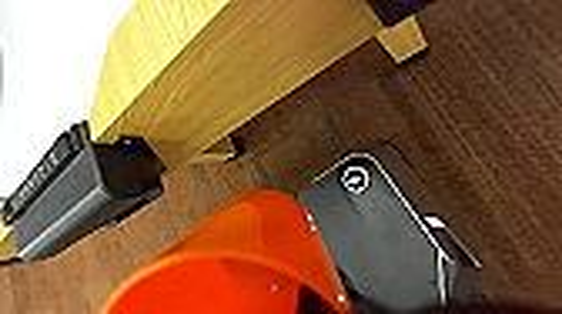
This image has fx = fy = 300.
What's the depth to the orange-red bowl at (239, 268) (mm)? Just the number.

152

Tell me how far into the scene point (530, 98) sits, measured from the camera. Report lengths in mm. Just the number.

697

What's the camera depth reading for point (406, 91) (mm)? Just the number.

836

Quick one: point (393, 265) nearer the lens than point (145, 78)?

no

